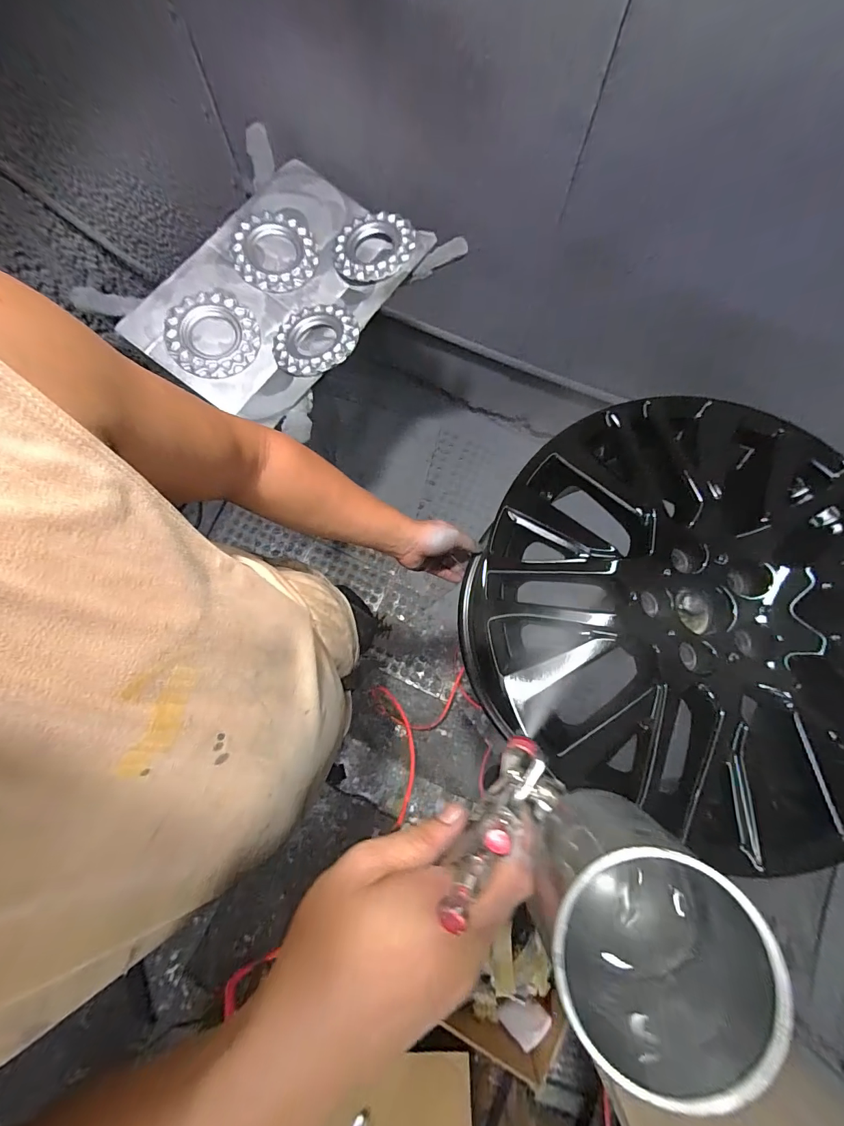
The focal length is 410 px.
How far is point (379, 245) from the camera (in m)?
0.811
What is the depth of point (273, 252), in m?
0.820
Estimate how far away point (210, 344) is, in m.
0.772
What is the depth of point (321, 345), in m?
0.763
